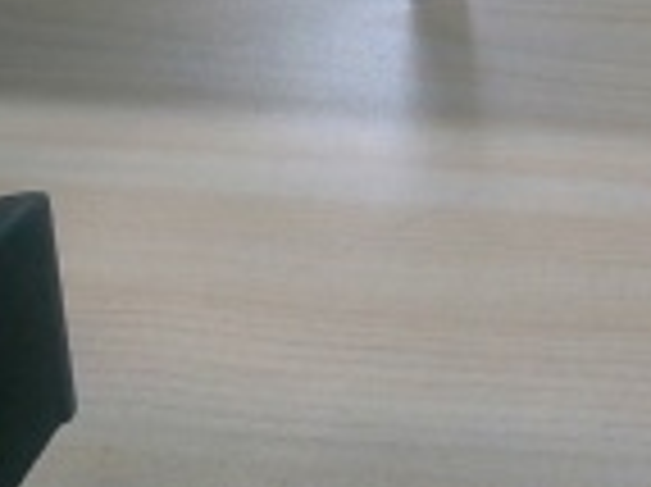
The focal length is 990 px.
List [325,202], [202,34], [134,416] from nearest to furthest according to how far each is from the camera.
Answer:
[134,416]
[325,202]
[202,34]

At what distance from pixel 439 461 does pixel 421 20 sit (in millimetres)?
99

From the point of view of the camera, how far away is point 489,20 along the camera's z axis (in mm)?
184

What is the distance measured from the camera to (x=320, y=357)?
12.3 cm

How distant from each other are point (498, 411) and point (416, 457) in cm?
1.1

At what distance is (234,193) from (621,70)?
0.237ft

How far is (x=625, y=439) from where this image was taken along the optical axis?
111mm

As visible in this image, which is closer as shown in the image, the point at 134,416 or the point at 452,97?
the point at 134,416

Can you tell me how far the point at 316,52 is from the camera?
0.582 ft

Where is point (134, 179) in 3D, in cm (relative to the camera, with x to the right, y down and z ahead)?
(-2.8, -1.0, 15.2)

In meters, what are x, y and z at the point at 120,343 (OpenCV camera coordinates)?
(-0.025, 0.012, 0.127)

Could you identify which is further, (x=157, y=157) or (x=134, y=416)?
(x=157, y=157)

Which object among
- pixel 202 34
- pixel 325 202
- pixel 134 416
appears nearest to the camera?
pixel 134 416

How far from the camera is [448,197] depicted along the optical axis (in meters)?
0.145

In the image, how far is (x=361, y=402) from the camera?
0.118m

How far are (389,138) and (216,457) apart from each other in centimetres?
6.3

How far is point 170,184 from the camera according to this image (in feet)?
0.494

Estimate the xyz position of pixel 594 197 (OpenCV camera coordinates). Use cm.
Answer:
(4.0, -0.7, 14.3)

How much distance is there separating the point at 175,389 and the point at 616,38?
10.6cm

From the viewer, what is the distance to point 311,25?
18.5 cm

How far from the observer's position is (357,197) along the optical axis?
146 millimetres

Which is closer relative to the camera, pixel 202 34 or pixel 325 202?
pixel 325 202

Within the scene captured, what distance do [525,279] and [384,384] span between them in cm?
2.6
